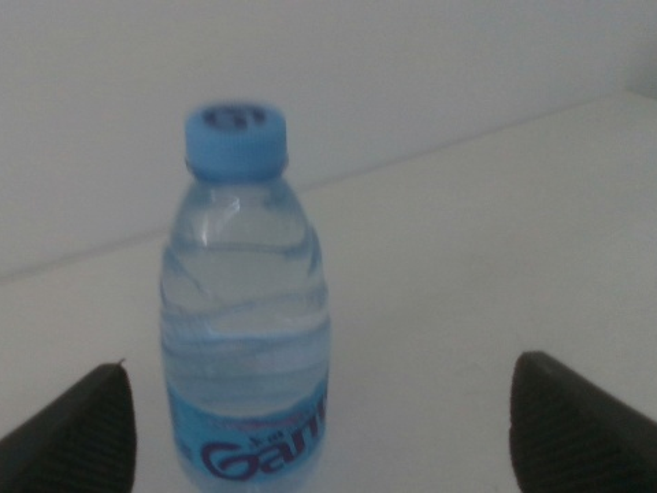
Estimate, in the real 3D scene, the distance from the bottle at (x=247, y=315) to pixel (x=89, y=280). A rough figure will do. approx. 218 millimetres
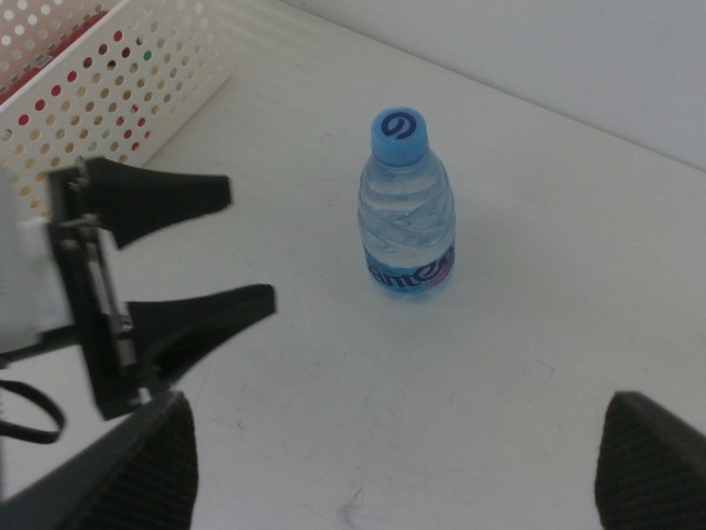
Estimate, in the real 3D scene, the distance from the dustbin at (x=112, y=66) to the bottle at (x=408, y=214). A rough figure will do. approx. 264 millimetres
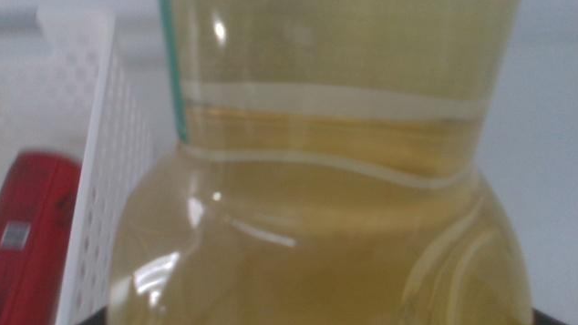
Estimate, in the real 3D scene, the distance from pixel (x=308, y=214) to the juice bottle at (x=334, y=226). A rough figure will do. approx. 18 millimetres
